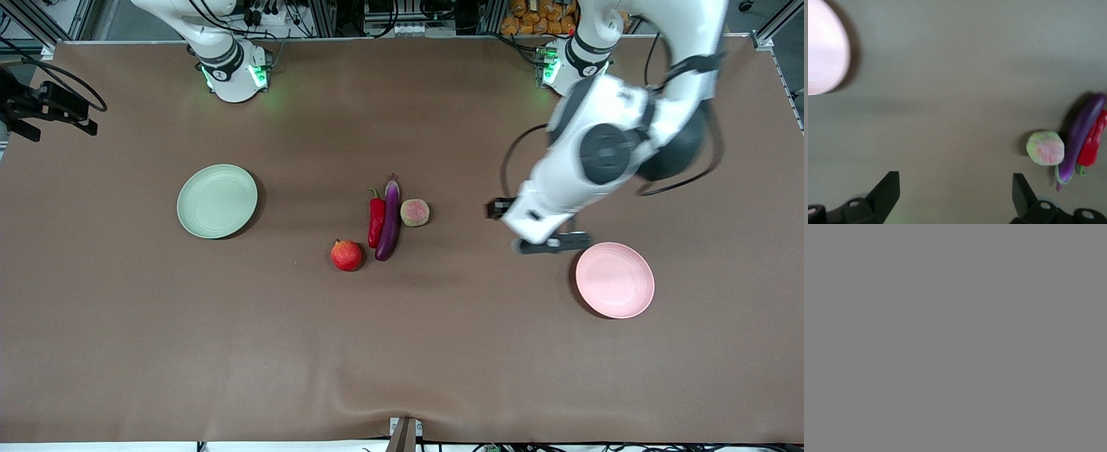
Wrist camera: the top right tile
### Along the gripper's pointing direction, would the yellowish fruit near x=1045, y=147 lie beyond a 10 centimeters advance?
yep

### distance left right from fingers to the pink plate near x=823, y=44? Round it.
27 centimeters to the left to line up with the pink plate near x=823, y=44.

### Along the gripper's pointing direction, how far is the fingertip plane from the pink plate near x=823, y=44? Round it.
Around 22 centimeters forward.

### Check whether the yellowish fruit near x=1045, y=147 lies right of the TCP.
yep

